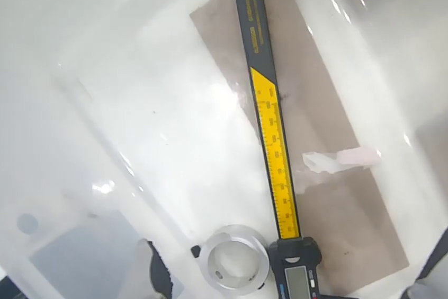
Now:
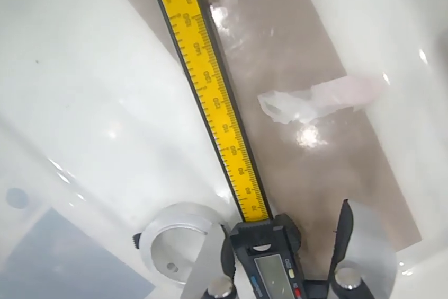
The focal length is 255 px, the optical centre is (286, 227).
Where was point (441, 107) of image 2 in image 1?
[419, 171]
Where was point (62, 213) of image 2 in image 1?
[130, 223]
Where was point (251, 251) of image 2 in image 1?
[284, 261]
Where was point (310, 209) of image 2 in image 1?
[328, 235]
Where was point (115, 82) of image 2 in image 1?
[206, 134]
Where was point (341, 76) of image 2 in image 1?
[356, 147]
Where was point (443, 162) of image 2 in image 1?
[422, 208]
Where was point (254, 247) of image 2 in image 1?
[287, 258]
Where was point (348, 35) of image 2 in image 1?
[362, 124]
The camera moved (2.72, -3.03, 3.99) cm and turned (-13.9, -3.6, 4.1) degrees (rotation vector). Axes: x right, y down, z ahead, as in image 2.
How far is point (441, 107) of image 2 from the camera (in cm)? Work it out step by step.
In image 1: (419, 171)
Lens distortion: small
With the camera's turn undone = (419, 171) rotated by (13.9, 3.6, -4.1) degrees = (447, 86)
Disparity in y = 86 - 107 = -21 px
Pixels from centre = 86 - 227 = -141 px
Depth = (focal length × move down - pixels from centre × move ahead) / disparity = (255 × (-3.03) - (-141) × 3.99) / (-21) = (-772.65 - (-562.59)) / (-21) = -210.06 / (-21) = 10.0 cm
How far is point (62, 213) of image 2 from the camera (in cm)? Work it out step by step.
In image 1: (130, 223)
Lens distortion: too large to triangulate
Estimated depth ≈ 13.9 cm
